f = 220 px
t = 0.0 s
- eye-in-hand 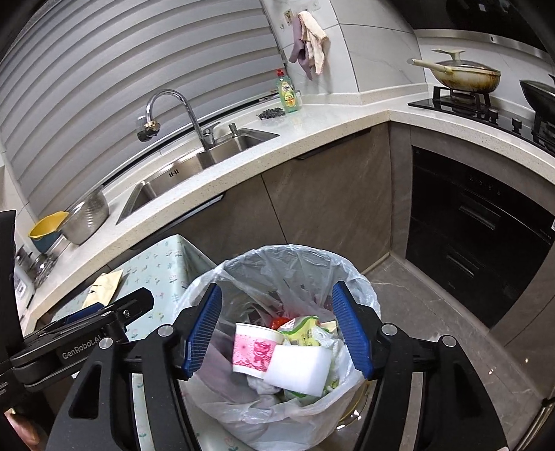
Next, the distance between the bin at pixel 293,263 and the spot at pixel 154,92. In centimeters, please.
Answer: approx 101.8 cm
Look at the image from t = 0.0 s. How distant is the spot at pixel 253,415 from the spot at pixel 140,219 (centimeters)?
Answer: Just about 50.3 cm.
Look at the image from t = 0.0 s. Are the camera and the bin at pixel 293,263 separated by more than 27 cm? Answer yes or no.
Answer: yes
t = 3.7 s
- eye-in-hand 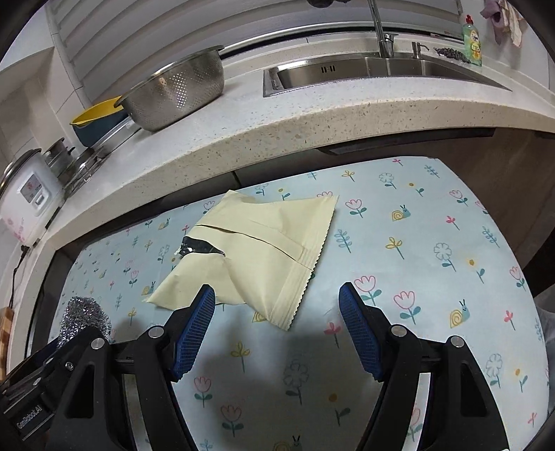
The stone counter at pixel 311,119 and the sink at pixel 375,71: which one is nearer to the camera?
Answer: The stone counter is the nearer one.
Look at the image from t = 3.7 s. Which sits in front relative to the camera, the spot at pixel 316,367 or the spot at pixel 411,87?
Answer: The spot at pixel 316,367 is the nearer one.
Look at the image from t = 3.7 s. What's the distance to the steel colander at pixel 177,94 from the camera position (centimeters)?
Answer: Looks like 32.6 cm.
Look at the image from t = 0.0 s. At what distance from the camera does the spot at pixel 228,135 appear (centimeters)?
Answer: Roughly 94.2 cm.
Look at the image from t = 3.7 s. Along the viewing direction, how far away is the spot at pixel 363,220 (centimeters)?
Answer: 17.4 cm or so.
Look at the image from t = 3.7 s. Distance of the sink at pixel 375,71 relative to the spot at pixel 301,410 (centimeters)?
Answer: Looks like 78.5 cm.
